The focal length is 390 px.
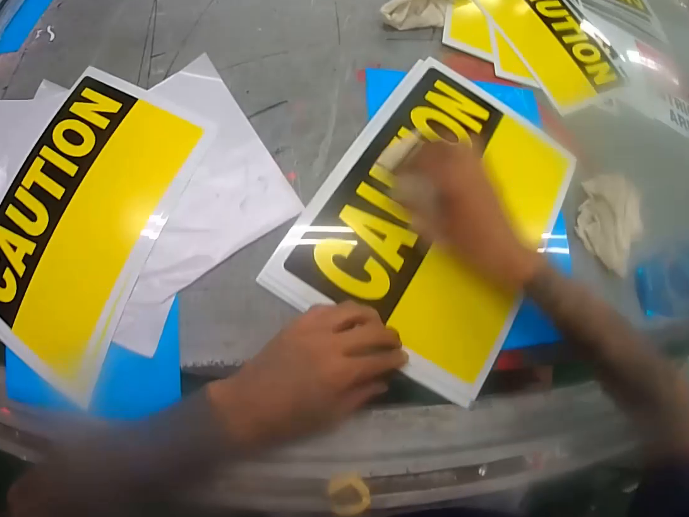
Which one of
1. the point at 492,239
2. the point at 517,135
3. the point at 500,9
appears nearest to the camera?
the point at 492,239

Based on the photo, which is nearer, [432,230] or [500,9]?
[432,230]

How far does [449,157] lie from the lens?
1.210ft

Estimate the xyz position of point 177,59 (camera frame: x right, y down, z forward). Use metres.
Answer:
(-0.226, -0.256, 0.429)

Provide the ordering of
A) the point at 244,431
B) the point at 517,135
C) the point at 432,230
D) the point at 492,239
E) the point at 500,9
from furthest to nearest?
the point at 500,9 > the point at 517,135 > the point at 432,230 > the point at 492,239 > the point at 244,431

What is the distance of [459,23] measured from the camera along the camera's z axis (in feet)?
1.59

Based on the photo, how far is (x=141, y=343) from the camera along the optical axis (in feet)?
1.13

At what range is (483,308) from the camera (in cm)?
38.8

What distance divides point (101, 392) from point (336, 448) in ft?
0.80

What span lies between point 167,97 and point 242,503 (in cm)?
45.1

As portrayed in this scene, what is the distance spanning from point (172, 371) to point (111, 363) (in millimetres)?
71

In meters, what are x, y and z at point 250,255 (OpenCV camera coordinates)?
(-0.096, -0.003, 0.389)

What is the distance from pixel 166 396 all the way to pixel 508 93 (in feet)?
1.83

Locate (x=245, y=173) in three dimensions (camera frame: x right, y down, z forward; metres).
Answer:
(-0.108, -0.091, 0.406)

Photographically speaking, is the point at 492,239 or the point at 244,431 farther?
the point at 492,239

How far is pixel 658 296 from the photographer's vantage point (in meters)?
0.42

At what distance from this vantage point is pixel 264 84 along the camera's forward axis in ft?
1.41

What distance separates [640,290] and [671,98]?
1.527 ft

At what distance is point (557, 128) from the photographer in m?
0.46

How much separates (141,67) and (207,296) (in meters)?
0.32

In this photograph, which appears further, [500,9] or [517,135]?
[500,9]

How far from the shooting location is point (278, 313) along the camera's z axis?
378 millimetres

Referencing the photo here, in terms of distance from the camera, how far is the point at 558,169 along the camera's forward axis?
0.45 meters
